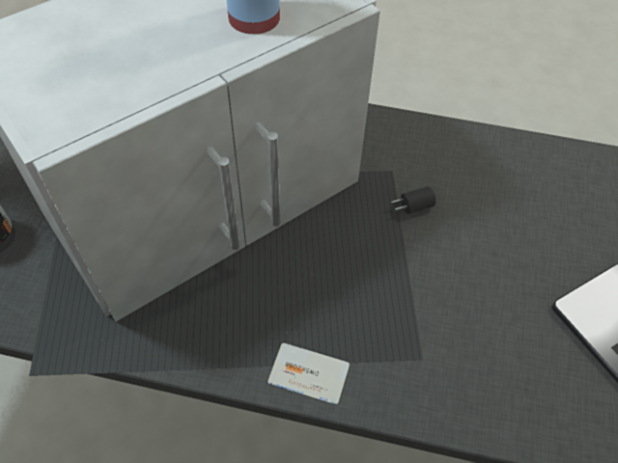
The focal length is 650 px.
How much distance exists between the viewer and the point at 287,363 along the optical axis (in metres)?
0.780

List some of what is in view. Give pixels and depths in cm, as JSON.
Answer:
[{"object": "card", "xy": [309, 373], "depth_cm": 77.3}, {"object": "plug", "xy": [416, 200], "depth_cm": 88.8}]

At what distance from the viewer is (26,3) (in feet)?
6.873

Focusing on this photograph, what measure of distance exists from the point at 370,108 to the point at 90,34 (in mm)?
480

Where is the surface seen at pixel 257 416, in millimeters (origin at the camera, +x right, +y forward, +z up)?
(-108, 1357, -386)

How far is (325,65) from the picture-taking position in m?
0.701

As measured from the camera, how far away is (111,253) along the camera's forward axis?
70.3cm

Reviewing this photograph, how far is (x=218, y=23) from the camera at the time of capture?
2.215ft

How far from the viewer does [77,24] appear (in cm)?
67.0

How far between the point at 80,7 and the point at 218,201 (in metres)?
0.253

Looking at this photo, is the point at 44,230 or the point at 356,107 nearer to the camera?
the point at 356,107

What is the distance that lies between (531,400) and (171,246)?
1.507ft

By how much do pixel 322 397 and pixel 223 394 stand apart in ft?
0.377

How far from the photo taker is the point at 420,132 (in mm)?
994

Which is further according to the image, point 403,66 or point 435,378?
point 403,66

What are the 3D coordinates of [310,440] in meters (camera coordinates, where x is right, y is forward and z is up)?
(0.003, 1.331, -0.428)

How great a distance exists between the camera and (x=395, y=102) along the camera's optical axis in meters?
1.875

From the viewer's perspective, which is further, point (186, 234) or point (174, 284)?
point (174, 284)
